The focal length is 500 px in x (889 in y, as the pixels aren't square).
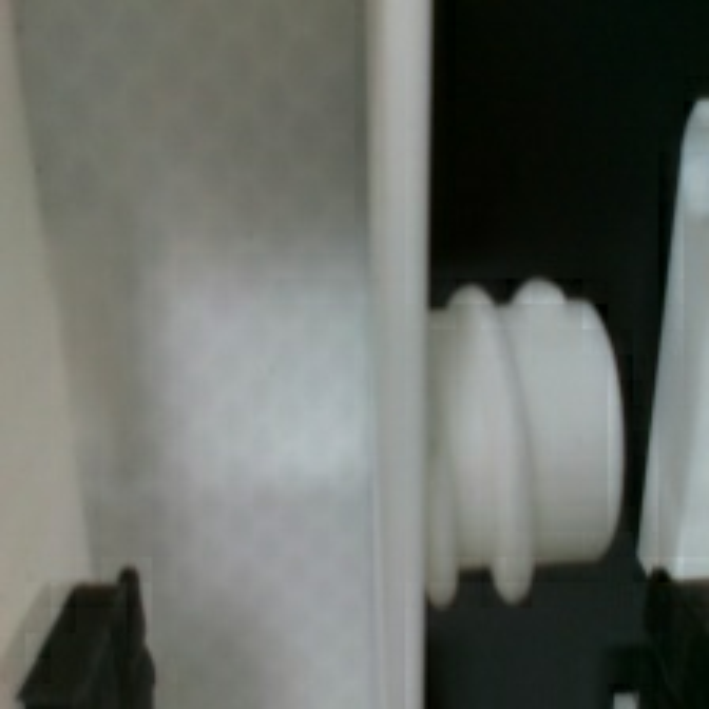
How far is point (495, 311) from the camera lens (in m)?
0.06

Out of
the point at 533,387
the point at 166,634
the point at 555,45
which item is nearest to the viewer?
the point at 533,387

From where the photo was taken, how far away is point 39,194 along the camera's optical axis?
0.09 m

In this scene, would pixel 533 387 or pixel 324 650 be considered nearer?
pixel 533 387

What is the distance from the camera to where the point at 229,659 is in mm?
111

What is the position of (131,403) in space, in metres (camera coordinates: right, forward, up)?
(-0.044, 0.097, -0.006)

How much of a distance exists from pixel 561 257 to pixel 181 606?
0.09 m

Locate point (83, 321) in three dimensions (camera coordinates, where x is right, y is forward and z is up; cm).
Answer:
(-5.1, 9.3, 0.3)

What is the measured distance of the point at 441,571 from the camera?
2.38 inches

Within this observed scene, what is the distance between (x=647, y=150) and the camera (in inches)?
3.64

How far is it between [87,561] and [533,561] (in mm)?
86

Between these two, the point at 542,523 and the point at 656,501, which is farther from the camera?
the point at 656,501

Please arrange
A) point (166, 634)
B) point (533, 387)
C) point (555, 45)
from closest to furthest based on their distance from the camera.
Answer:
point (533, 387)
point (555, 45)
point (166, 634)

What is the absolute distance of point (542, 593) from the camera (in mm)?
112

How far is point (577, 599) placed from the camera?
0.11 m

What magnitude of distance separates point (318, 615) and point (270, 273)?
4.5 cm

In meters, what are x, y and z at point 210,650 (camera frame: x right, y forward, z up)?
(-0.033, 0.110, -0.037)

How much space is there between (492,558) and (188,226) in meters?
0.06

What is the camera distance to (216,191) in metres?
0.09

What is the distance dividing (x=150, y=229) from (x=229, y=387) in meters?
0.02

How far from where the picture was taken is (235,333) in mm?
95

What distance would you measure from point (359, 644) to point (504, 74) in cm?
7.3

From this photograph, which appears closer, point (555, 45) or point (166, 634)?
point (555, 45)
